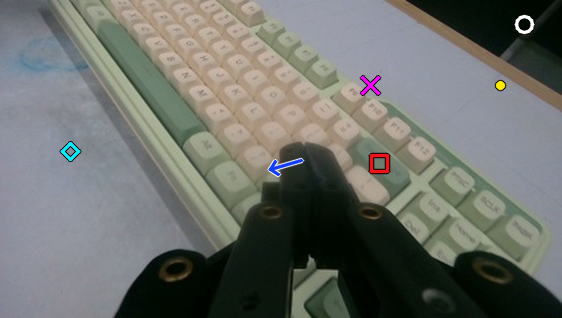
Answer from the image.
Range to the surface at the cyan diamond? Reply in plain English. The surface at the cyan diamond sits 17 cm from the camera.
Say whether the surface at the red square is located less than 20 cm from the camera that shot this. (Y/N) Y
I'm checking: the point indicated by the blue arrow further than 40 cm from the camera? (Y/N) N
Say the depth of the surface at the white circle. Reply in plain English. The depth of the surface at the white circle is 124 cm.
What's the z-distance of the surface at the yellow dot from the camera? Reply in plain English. Relative to the camera, the surface at the yellow dot sits at a depth of 32 cm.
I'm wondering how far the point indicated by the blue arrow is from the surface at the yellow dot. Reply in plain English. The distance of the surface at the yellow dot from the point indicated by the blue arrow is about 32 cm.
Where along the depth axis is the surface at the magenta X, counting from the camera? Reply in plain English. The image puts the surface at the magenta X at a depth of 27 cm.
